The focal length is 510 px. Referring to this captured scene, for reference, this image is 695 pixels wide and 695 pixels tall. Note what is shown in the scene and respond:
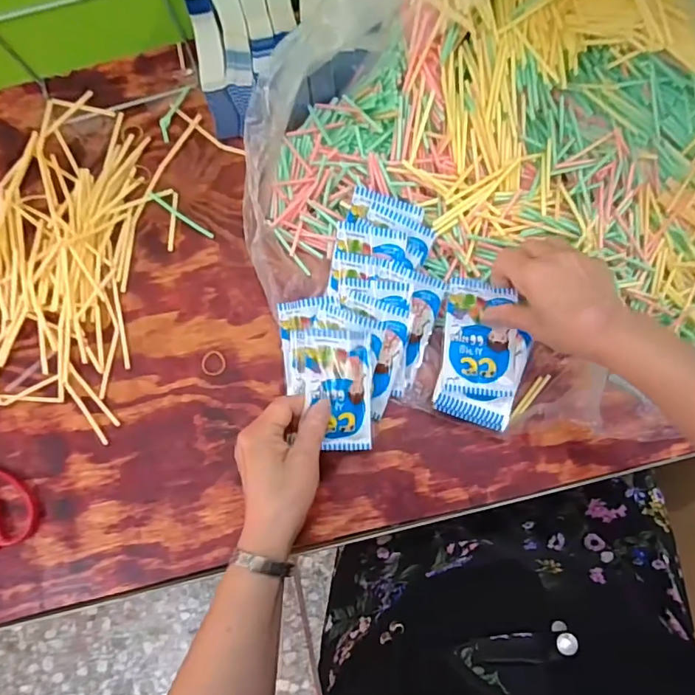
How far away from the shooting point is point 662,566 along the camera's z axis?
0.442 m

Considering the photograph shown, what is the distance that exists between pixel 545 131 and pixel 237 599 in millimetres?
489

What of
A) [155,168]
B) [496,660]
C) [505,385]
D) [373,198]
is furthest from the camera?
[155,168]

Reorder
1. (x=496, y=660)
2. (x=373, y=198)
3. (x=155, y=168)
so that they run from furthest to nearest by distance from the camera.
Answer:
1. (x=155, y=168)
2. (x=373, y=198)
3. (x=496, y=660)

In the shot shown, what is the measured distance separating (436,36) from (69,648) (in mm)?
1229

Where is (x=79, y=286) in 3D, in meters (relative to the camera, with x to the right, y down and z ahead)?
(-0.241, -0.050, 0.518)

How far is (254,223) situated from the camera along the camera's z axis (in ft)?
1.529

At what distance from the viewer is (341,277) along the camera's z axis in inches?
18.74

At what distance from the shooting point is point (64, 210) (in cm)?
53.2

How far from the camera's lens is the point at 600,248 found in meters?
0.462

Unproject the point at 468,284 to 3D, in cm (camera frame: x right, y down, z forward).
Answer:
(11.3, -5.5, 46.7)

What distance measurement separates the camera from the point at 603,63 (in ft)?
1.606

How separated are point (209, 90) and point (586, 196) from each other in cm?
34.8

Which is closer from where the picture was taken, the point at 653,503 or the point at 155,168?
the point at 653,503

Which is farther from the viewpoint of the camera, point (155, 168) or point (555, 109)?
point (155, 168)

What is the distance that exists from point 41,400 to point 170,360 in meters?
0.119

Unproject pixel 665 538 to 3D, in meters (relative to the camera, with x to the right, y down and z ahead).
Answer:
(0.325, 0.195, 0.463)

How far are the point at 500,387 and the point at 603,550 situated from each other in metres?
0.202

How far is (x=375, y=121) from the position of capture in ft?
1.636

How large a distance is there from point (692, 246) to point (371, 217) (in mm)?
303

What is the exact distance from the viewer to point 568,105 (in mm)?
489

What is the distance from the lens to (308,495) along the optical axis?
396mm
